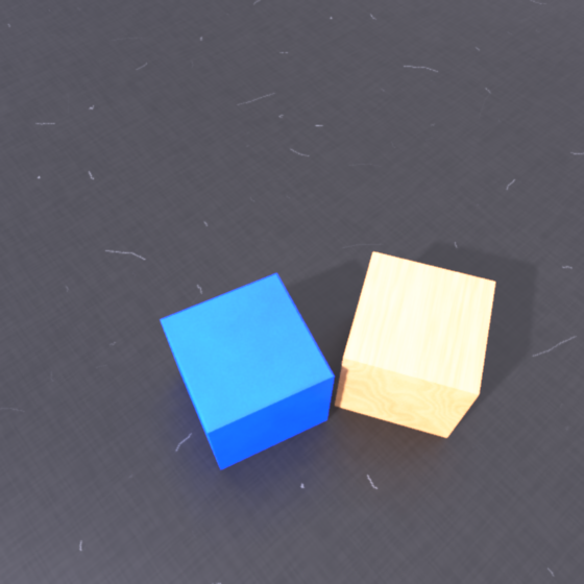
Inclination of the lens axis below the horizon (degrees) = 59
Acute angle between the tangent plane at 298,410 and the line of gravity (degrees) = 0
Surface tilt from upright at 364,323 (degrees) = 90
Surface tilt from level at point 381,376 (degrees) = 90
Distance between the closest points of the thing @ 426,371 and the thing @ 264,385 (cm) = 0.7
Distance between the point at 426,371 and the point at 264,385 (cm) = 6.2
